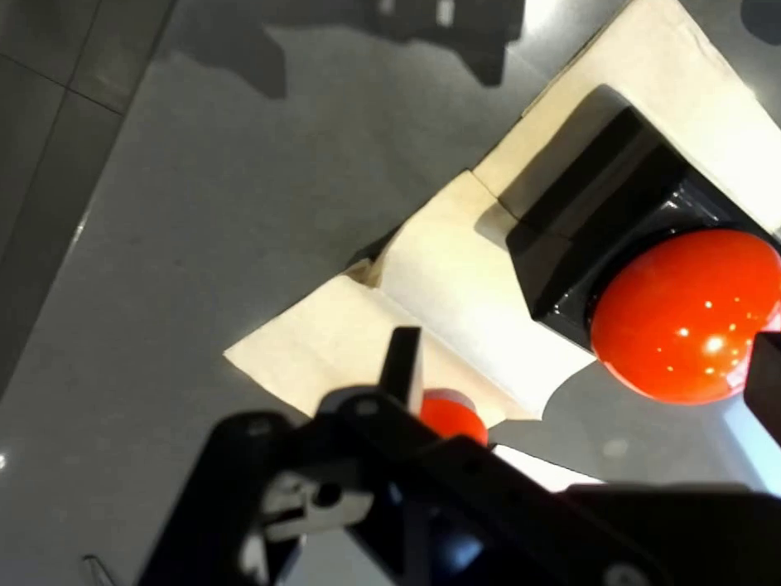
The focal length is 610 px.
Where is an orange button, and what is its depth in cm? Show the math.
Pixel: (701, 293)
Endpoints: (634, 389), (754, 236)
Size in pixels = sqrt((754 - 634)**2 + (389 - 236)**2) = 194 px
True size ~ 8.1 cm
Depth = focal length * true size / size in pixels = 610 * 8.1 / 194 = 25.5 cm
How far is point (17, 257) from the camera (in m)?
1.236
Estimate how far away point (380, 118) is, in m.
0.287
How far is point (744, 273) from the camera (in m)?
0.240
